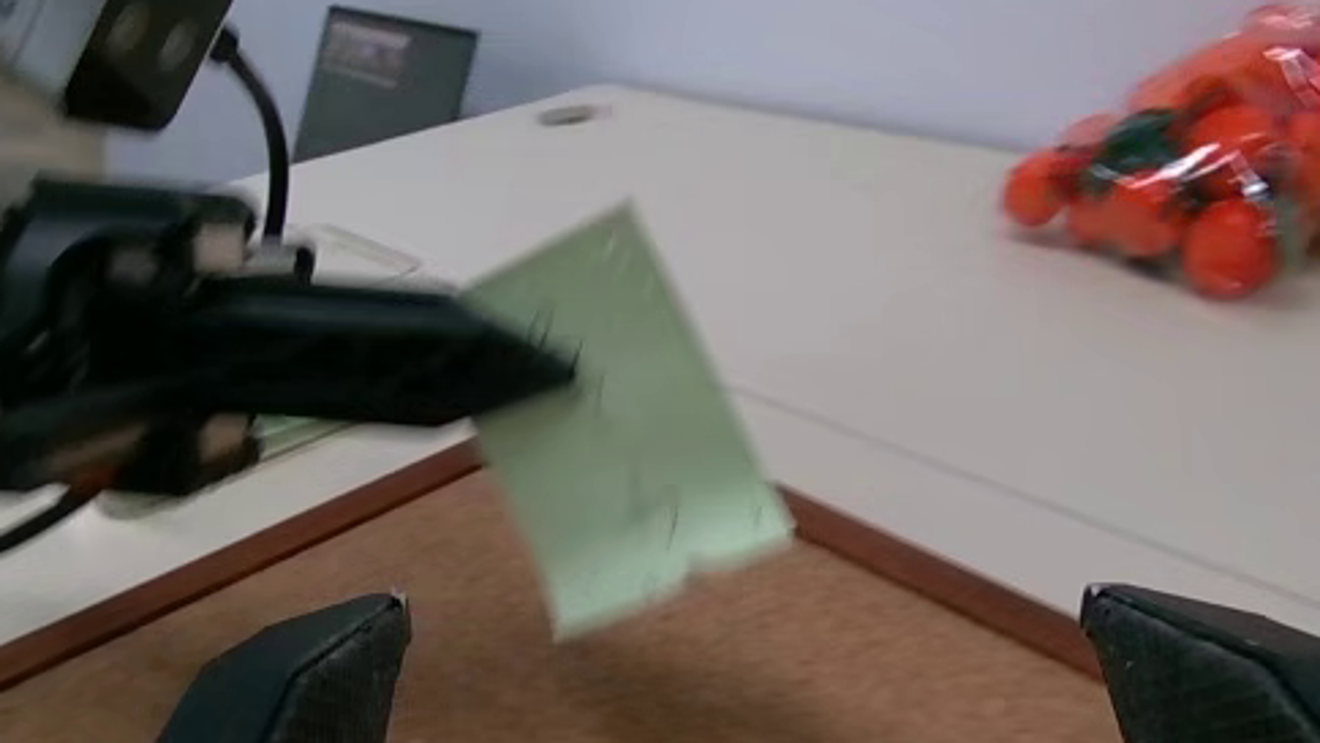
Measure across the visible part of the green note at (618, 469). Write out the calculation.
Physical size ≈ 7.7 cm
Edge pixels: (514, 262), (678, 588)
Apparent size = √((678 − 514)² + (588 − 262)²) = 365 px
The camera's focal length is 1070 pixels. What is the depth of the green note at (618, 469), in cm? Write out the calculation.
Depth = focal length × physical size ÷ apparent size = 1070 × 7.7 ÷ 365 = 22.6 cm
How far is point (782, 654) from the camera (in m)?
0.275
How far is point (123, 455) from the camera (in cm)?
21.6
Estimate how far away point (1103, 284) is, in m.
0.493
